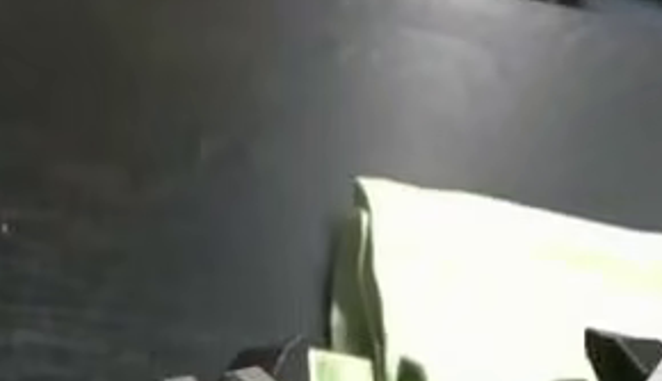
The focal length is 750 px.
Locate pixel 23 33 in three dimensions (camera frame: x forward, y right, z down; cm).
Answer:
(38.8, -15.0, -7.8)

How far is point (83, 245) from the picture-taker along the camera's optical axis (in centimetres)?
27.0

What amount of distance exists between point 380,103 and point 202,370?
0.669ft

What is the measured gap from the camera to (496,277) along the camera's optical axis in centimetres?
27.9

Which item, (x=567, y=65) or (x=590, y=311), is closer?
(x=590, y=311)

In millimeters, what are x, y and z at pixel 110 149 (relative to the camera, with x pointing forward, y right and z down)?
(320, -89, -17)

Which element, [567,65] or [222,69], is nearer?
[222,69]

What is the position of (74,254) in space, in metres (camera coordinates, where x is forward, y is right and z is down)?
(0.265, -0.085, 0.021)

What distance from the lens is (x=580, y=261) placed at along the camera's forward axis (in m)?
0.295

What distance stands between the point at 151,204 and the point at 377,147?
0.116 m

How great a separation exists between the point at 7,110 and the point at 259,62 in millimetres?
131

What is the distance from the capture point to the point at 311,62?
16.66 inches

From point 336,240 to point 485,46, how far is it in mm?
247

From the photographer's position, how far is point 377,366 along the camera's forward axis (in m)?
0.239

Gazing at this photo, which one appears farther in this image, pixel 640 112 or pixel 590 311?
pixel 640 112

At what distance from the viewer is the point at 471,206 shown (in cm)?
30.9

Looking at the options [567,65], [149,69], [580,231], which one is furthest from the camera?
[567,65]

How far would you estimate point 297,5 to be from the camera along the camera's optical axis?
1.590ft

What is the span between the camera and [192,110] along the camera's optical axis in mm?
358

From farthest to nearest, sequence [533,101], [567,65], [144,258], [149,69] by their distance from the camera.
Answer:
[567,65] > [533,101] > [149,69] > [144,258]

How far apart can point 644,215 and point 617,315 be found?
0.100 meters

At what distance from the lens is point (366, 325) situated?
256 millimetres

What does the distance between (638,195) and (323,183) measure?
0.548ft
